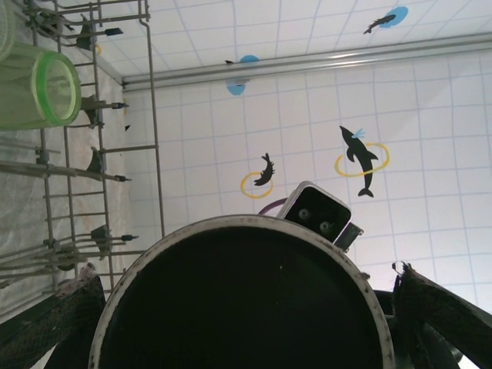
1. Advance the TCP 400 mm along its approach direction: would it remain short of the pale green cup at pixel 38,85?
no
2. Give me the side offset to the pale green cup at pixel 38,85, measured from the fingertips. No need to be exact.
left 0.17 m
